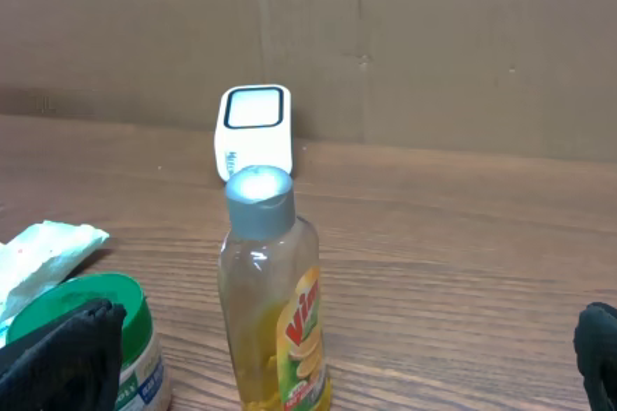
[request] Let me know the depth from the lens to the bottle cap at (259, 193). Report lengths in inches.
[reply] 8.0
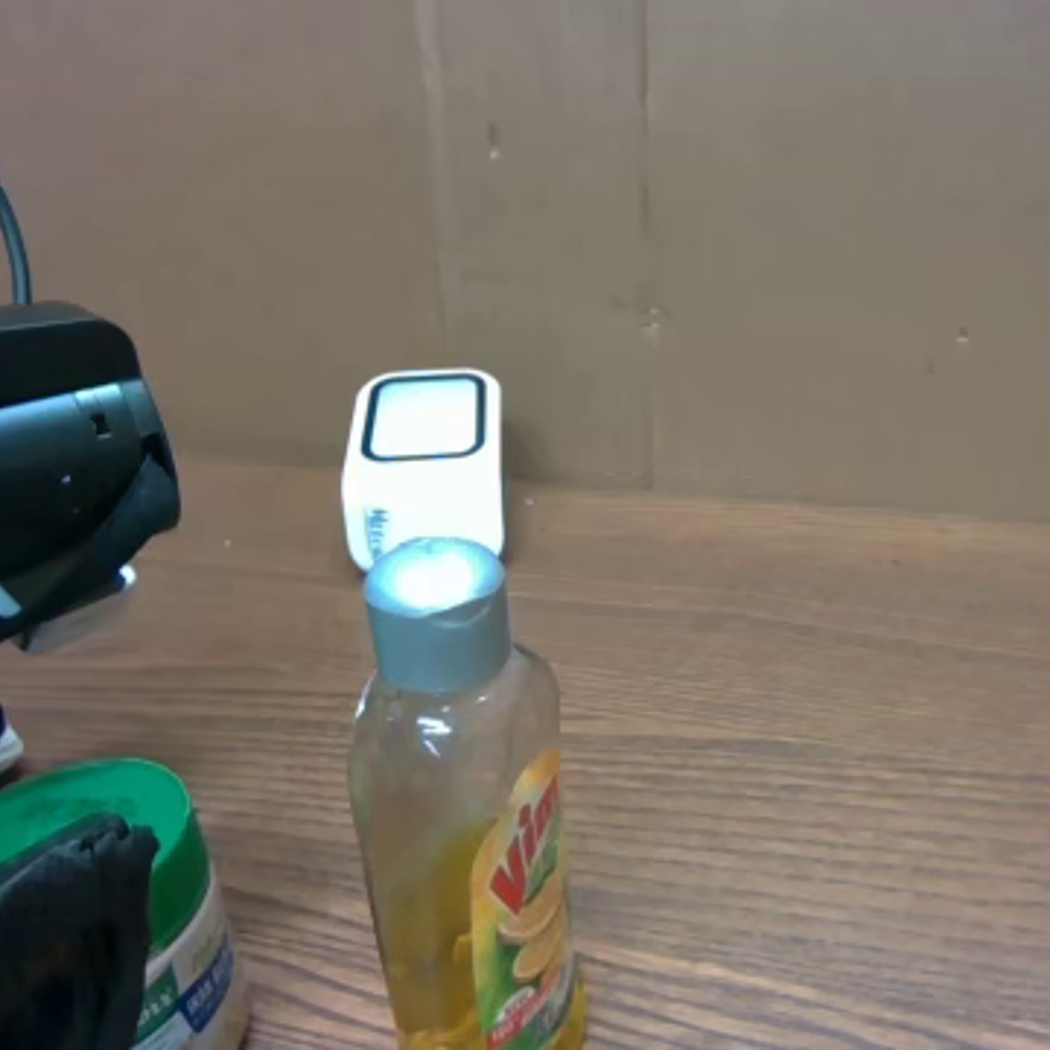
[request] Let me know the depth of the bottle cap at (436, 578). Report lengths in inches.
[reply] 8.1
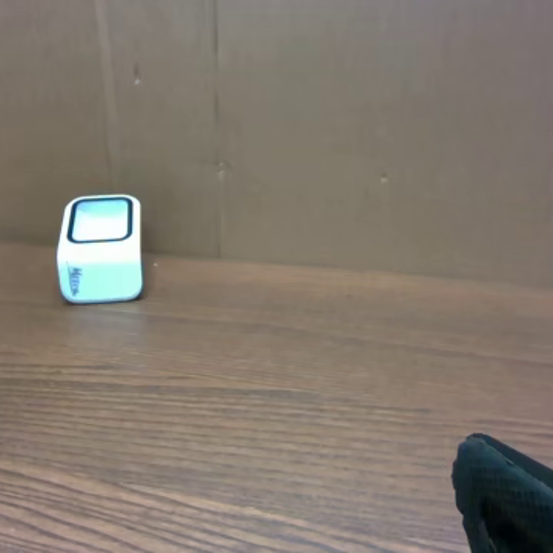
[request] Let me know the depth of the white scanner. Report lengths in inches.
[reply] 20.9
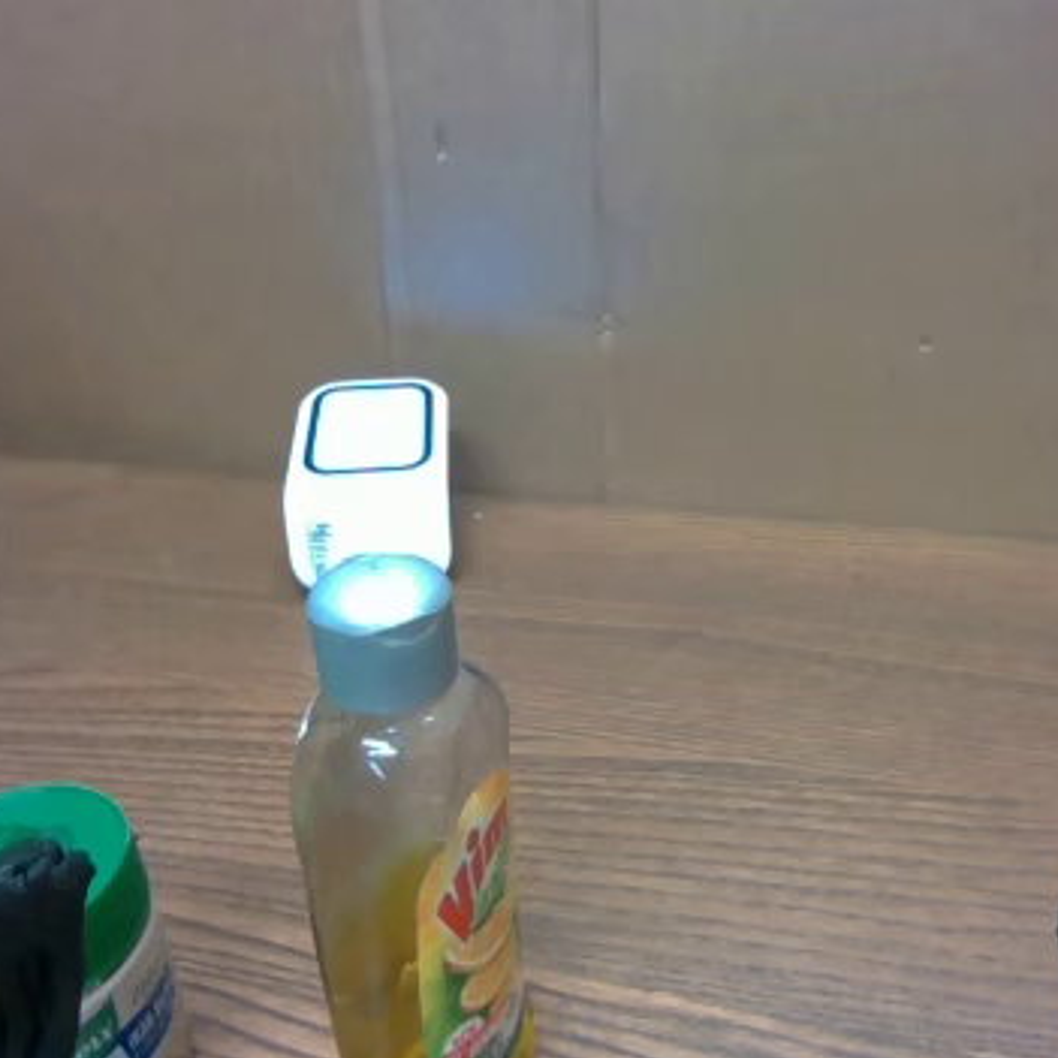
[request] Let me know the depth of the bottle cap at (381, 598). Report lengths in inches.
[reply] 8.1
